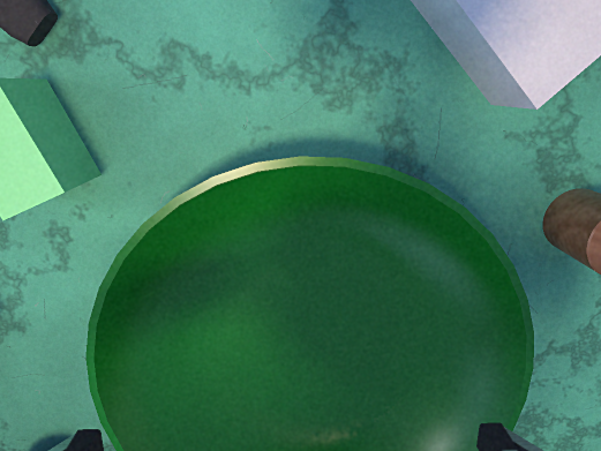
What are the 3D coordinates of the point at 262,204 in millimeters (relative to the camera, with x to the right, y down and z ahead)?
(-15, -8, 180)

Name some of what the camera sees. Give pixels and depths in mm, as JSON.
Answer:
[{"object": "bowl", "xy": [308, 344], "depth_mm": 212}, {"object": "block", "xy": [16, 142], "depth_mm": 156}]

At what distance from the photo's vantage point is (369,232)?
192mm

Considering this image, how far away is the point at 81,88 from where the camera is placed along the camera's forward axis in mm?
183

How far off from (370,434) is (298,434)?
0.035 metres

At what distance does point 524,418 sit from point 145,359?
185 mm

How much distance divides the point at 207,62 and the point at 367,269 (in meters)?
0.106

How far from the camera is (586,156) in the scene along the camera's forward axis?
0.194 m

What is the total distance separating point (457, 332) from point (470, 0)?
5.08 inches

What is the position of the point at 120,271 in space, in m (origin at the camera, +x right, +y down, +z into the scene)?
(-0.065, 0.017, 0.169)

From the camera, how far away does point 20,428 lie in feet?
0.746

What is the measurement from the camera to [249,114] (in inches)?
7.36

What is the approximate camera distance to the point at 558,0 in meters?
0.143

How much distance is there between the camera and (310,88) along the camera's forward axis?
0.605 ft

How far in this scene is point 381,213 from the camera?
18.3cm
